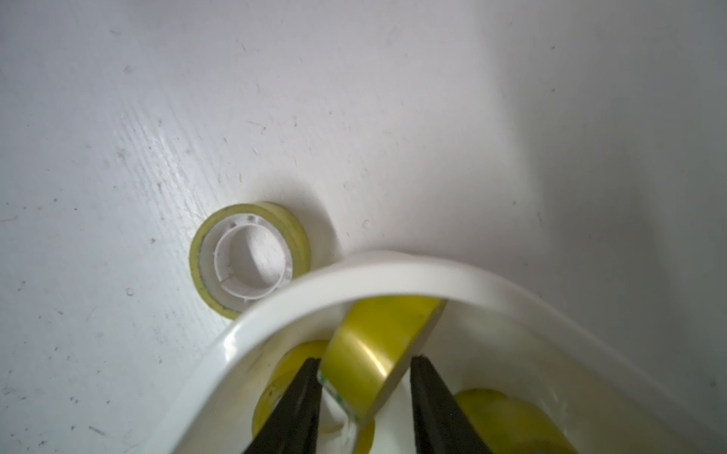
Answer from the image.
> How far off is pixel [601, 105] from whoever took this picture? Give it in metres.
0.109
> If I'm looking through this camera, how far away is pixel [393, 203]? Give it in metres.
0.111
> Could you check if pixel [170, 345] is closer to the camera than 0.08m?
no
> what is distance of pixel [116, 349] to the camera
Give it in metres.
0.115
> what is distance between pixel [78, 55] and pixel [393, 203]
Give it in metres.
0.140
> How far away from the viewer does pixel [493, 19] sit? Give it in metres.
0.104
